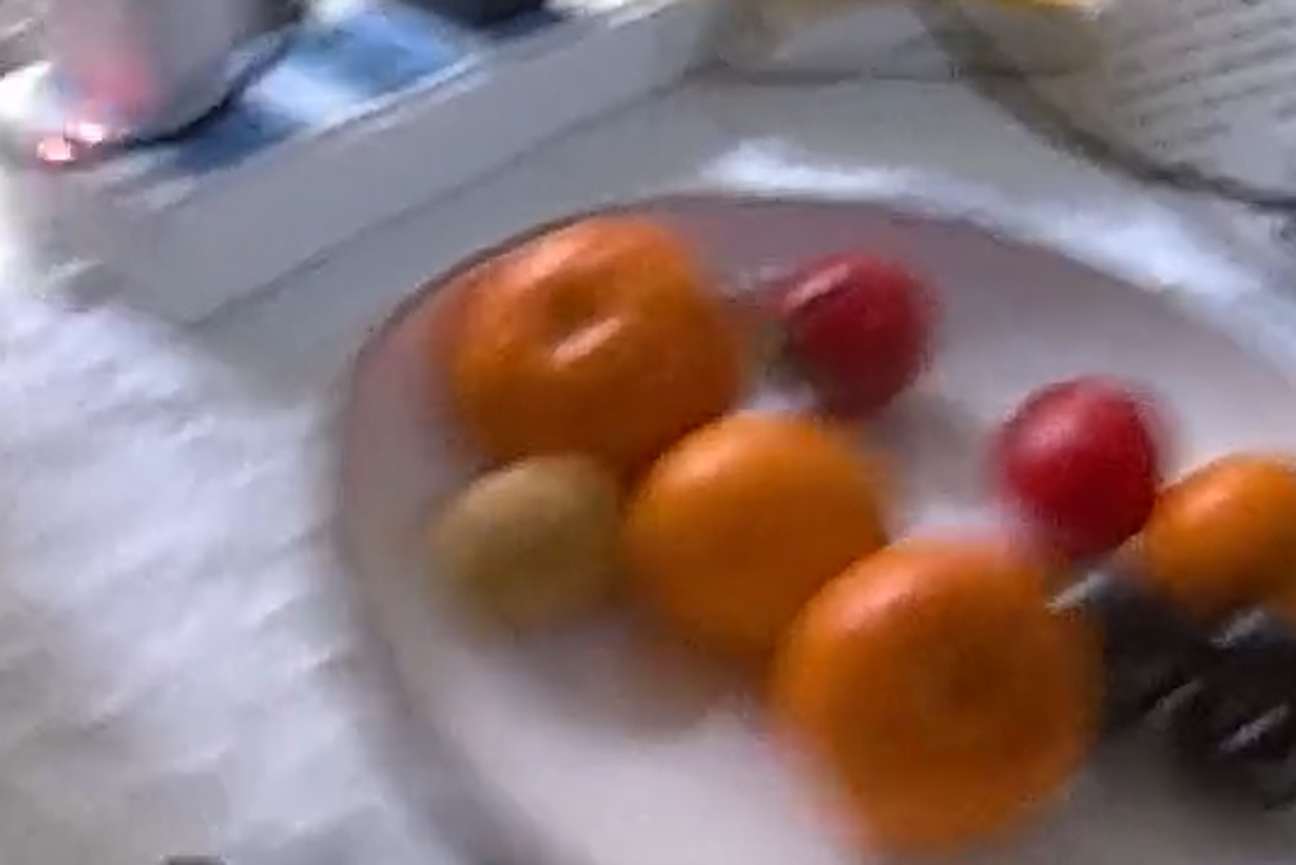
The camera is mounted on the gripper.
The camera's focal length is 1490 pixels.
Question: Find the distance between the white plate @ x=616, y=774 and the camera. Measure in millimetres. A rough figure will do. Just the number.
Answer: 198

Question: Give your best guess for how wide the small brownish-yellow fruit @ x=534, y=534 is. Measure in millimetres. A rough figure will do. Just the number.
Answer: 26

Question: What's the straight distance from the white plate @ x=616, y=774 over to the small brownish-yellow fruit @ x=534, y=534 in millimetres? A rough figure will do. Just the number.
Answer: 35

Question: From where this photo was taken, how far away is the small brownish-yellow fruit @ x=534, y=534 in millimetres? A rough figure will do. Just the number.
Answer: 205

